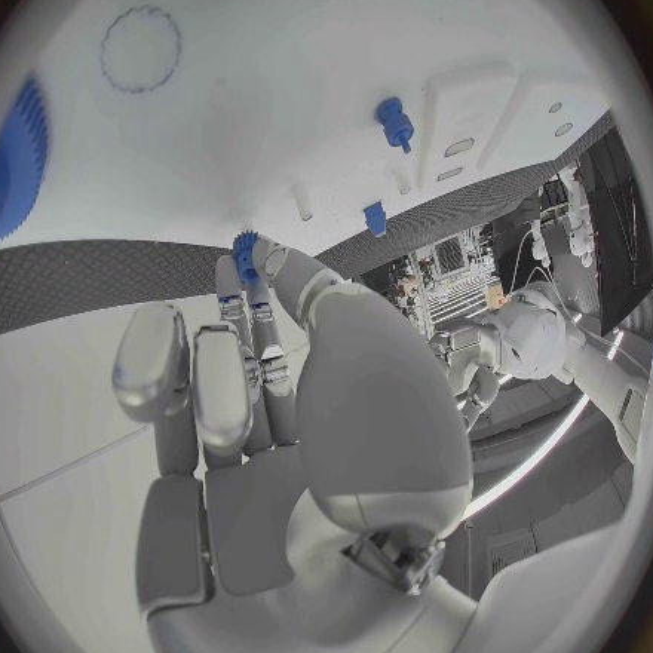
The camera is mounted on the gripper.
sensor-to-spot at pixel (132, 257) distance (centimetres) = 10.6
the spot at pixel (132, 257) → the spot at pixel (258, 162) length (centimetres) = 11.8
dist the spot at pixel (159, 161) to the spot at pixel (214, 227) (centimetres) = 7.2
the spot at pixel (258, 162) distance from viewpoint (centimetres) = 9.0
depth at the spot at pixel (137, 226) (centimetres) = 8.1
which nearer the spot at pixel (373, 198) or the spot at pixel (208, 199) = spot at pixel (208, 199)
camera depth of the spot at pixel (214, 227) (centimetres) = 12.8
